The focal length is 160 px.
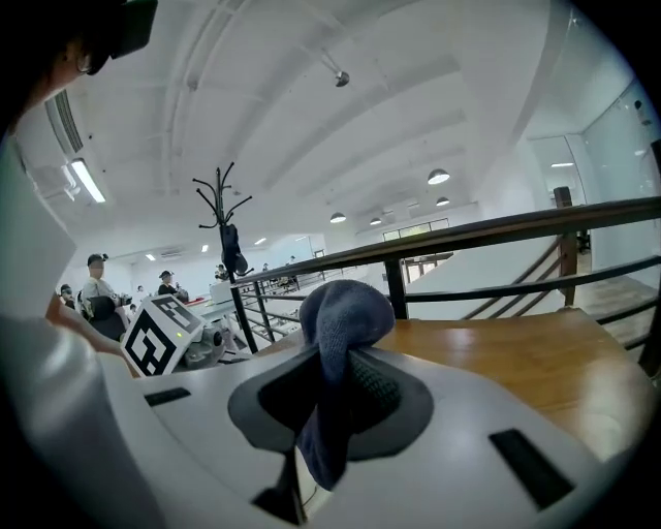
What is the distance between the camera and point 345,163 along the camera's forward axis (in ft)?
14.469

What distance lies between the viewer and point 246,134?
257.3 centimetres

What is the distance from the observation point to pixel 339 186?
18.310 feet

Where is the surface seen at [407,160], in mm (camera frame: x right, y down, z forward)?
(2506, -3596, 4337)

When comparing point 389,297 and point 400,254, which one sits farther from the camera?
point 389,297

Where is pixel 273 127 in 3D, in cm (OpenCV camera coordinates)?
(-129.7, -309.2, 263.5)

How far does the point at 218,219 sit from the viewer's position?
0.903 meters

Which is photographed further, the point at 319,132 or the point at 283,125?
the point at 319,132

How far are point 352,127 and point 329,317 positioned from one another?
4.592 m

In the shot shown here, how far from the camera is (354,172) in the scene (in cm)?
488.5

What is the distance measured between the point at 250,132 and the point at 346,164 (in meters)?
2.958

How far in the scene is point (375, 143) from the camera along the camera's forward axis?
3.618 m

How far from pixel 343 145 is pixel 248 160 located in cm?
257.6

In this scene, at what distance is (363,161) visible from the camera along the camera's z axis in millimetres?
4384

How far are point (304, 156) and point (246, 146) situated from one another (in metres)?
1.582

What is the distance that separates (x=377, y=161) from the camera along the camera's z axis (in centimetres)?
440.4

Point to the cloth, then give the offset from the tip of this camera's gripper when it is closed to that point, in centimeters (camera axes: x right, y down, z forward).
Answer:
(344, 312), offset (1.5, -2.3, -0.4)

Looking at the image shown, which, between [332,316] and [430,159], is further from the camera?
[430,159]
